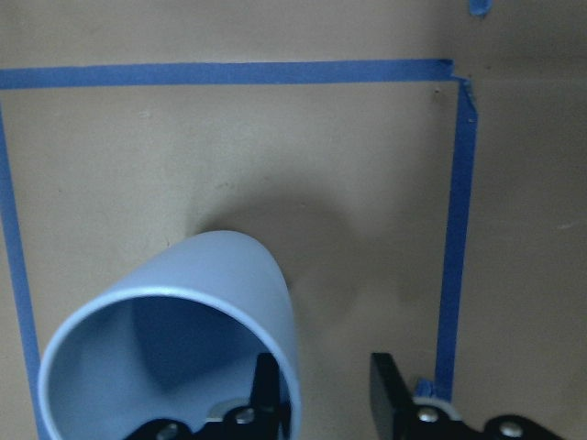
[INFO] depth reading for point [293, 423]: 12.4 cm
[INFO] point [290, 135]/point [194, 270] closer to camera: point [194, 270]
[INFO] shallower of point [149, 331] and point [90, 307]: point [90, 307]
